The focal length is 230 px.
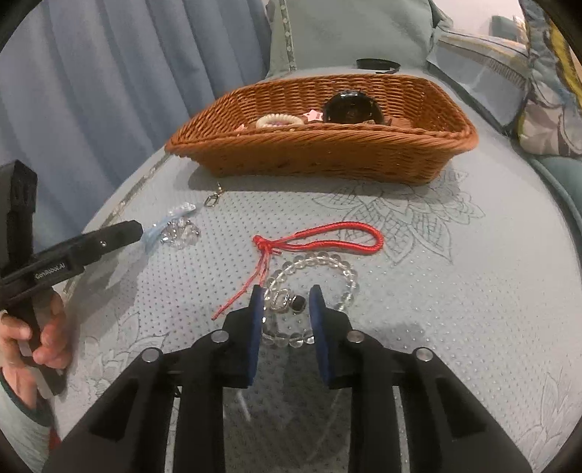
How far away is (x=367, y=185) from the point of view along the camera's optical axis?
18.6cm

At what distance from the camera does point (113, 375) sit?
112 mm

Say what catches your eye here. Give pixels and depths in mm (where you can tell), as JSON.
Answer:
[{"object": "red cord", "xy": [326, 235]}, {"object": "pearl bracelet", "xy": [279, 120]}, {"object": "bed cover", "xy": [456, 294], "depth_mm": 110}, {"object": "dark bangle", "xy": [352, 106]}, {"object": "clear bead bracelet", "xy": [327, 261]}, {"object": "wicker basket", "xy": [326, 153], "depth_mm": 165}]

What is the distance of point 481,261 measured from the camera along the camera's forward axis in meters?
0.118

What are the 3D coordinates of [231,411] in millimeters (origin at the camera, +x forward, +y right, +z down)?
(94, -32, 94)

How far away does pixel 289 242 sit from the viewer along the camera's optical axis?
162 mm

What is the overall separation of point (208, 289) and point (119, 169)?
20.22 inches

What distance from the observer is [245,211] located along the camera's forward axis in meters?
0.195

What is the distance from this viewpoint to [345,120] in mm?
202

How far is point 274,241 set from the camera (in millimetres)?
162

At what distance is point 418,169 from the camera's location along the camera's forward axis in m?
0.155

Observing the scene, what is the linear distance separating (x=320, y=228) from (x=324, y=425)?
12.5 cm

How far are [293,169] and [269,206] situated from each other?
4.1 cm

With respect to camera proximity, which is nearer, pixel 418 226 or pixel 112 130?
pixel 418 226

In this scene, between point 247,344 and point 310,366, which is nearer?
point 247,344

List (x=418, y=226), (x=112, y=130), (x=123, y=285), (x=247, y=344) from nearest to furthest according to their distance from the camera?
(x=247, y=344), (x=418, y=226), (x=123, y=285), (x=112, y=130)

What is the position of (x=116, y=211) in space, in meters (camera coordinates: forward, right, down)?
(0.277, -0.267, -0.039)

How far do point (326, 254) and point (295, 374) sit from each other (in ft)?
0.254
